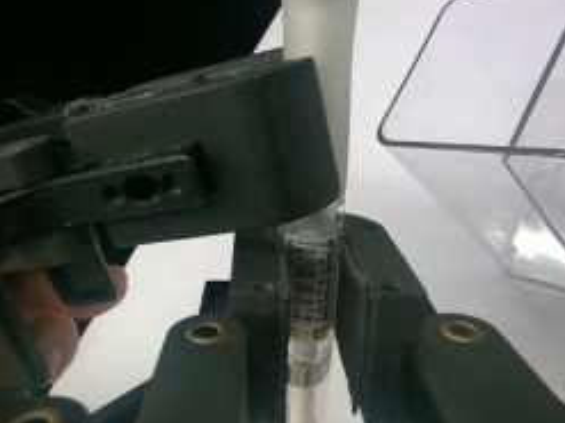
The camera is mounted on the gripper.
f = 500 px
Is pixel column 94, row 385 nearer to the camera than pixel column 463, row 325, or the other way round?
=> pixel column 463, row 325
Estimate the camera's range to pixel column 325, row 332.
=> approx. 11.0 cm
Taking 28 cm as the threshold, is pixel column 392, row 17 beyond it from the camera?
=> yep
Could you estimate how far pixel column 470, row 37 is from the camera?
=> approx. 17.1 cm
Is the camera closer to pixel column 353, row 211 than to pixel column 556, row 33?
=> nope
